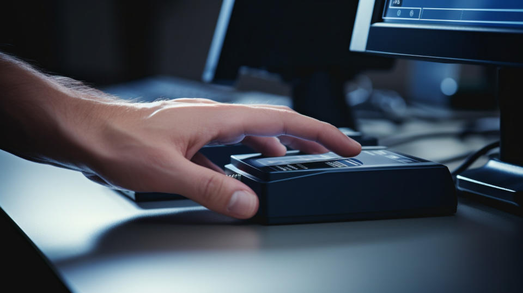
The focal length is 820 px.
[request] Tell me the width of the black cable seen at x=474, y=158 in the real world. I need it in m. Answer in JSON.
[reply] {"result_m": 0.005}
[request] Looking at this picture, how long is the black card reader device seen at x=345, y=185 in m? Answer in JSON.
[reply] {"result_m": 0.145}
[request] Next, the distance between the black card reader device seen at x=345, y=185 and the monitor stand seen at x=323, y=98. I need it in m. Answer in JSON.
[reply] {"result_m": 0.324}
